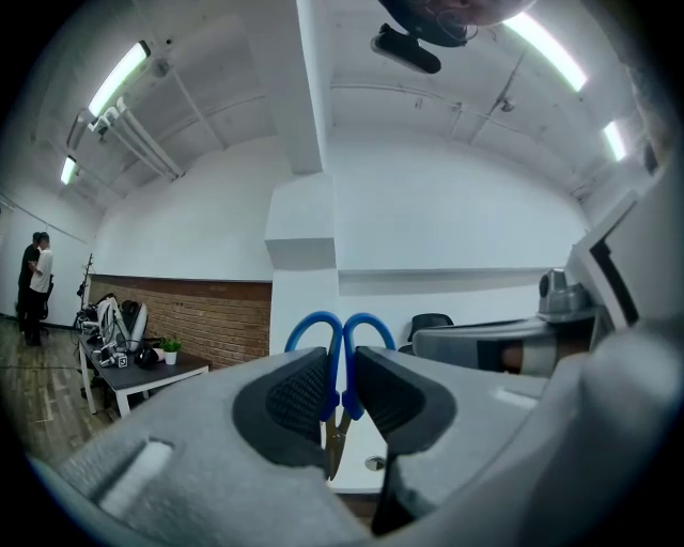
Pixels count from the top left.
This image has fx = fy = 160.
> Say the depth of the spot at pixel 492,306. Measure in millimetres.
1062 mm.
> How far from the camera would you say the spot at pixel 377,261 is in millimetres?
1006 mm.
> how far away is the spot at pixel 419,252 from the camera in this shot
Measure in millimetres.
1020 mm.
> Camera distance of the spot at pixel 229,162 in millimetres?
1351 mm.
